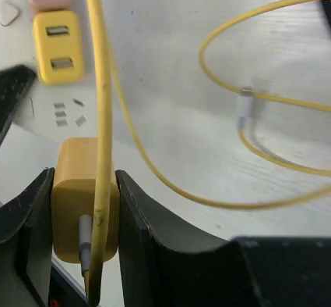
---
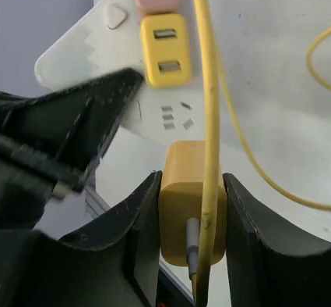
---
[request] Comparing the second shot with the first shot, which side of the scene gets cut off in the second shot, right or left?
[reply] right
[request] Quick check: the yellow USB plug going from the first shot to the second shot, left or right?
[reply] right
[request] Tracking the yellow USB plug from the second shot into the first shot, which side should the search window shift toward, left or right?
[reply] left
